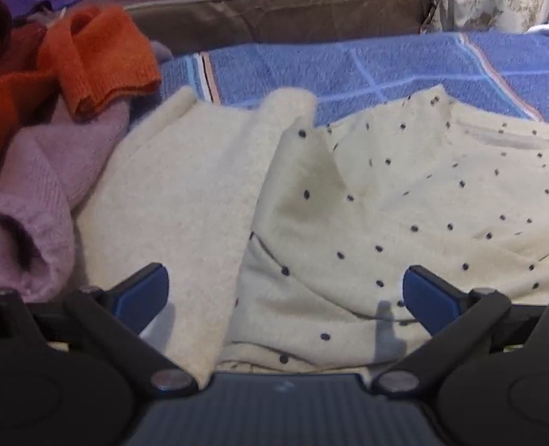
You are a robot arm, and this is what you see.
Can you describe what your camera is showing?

The picture shows my open gripper in front of several soft clothes and knitted items, with a blue cloth patterned with stripes behind them.

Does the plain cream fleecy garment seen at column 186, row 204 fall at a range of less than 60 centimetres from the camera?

Yes.

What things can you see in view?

I can see a plain cream fuzzy garment, a cream dotted garment, orange and mauve knitted items, a blue striped cloth and my gripper's fingers.

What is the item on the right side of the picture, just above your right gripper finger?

It is a cream fabric garment with small dark dots.

